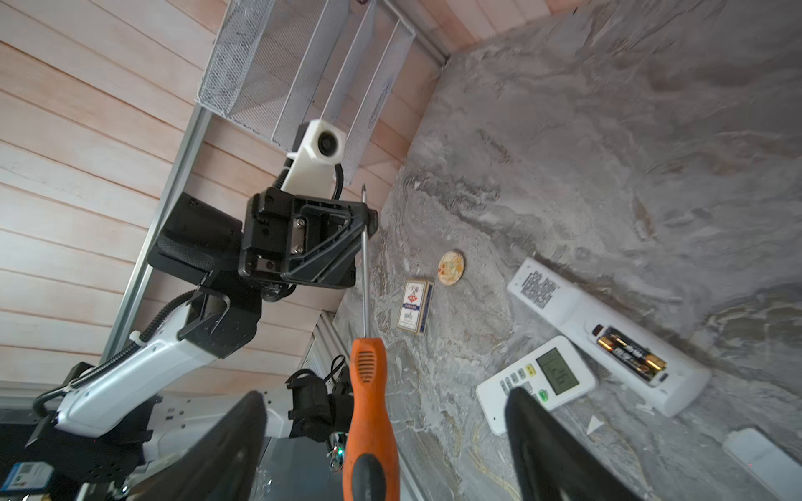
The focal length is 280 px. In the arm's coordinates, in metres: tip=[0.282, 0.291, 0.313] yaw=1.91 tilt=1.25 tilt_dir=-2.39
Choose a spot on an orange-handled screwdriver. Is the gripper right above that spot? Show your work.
Orange-handled screwdriver: at (368, 381)
Spot straight below the gripper: (635, 427)
Error right in the image ≈ -0.054 m
Error up in the image ≈ 0.017 m
Image right, in the arm's axes = (cos(yaw), sin(yaw)) = (cos(1.91), sin(1.91)) = (-0.333, 0.943)
Image up, in the arm's axes = (-sin(yaw), cos(yaw)) = (-0.943, -0.333)
Move = error right × image right + error up × image up = -0.054 × (-0.333, 0.943) + 0.017 × (-0.943, -0.333) = (0.002, -0.057) m
Goal = tip + move = (0.282, 0.291) + (0.002, -0.057) = (0.284, 0.234) m
Length of the move = √(0.002² + (-0.057)²) = 0.057 m
Lined up (within 0.02 m)? 0.057 ≥ 0.02, so no
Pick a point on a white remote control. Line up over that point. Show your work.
White remote control: at (568, 303)
Spot straight below the gripper: (635, 427)
Error right in the image ≈ -0.010 m
Error up in the image ≈ 0.110 m
Image right, in the arm's axes = (cos(yaw), sin(yaw)) = (cos(1.91), sin(1.91)) = (-0.333, 0.943)
Image up, in the arm's axes = (-sin(yaw), cos(yaw)) = (-0.943, -0.333)
Move = error right × image right + error up × image up = -0.010 × (-0.333, 0.943) + 0.110 × (-0.943, -0.333) = (-0.100, -0.046) m
Goal = tip + move = (0.282, 0.291) + (-0.100, -0.046) = (0.182, 0.245) m
Length of the move = √((-0.100)² + (-0.046)²) = 0.110 m
Already lined up (within 0.02 m)? 0.110 ≥ 0.02, so no
